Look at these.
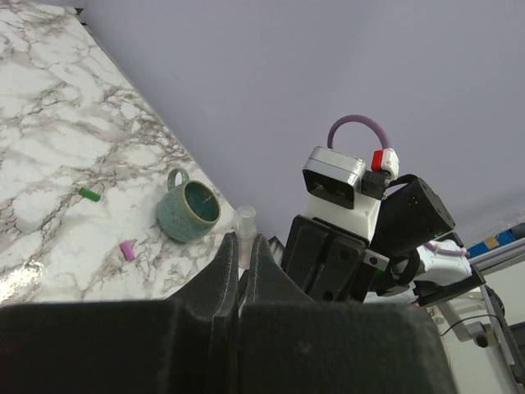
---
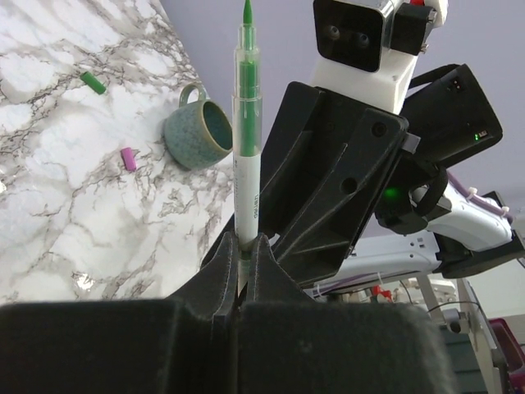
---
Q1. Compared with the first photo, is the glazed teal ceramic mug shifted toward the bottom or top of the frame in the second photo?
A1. top

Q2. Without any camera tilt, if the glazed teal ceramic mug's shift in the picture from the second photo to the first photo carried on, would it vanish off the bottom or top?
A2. bottom

